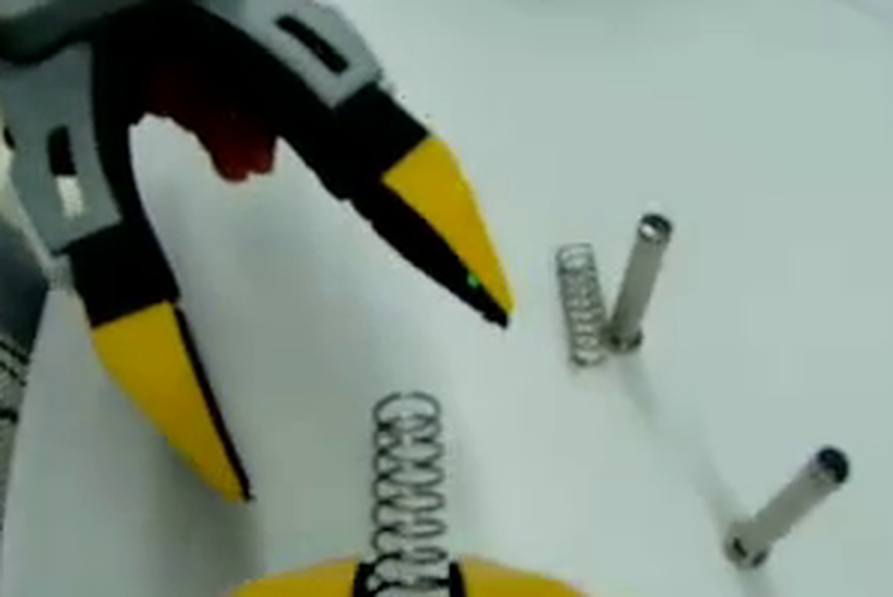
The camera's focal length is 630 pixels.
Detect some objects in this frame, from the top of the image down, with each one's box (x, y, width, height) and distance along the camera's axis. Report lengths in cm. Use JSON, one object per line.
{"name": "metal cylinder pin", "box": [608, 213, 66, 138], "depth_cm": 20.3}
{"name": "metal cylinder pin", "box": [725, 447, 126, 123], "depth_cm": 15.8}

